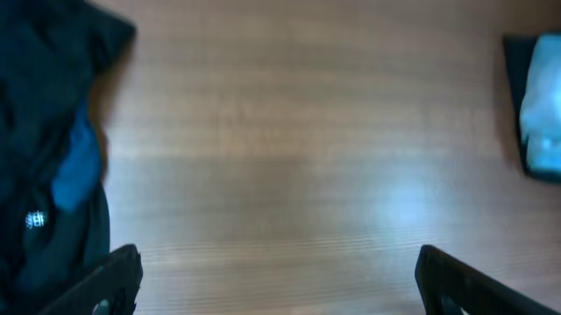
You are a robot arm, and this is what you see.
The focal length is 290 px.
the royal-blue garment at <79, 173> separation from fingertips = 13.8 inches.
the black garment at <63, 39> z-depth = 13.1 inches.
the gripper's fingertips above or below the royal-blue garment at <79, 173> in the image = Below.
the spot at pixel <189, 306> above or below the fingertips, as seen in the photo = Below.
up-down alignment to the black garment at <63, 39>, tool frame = Up 2.0 inches.
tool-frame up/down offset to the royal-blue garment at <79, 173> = Down 3.8 inches.
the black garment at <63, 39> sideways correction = Left 10.1 inches.
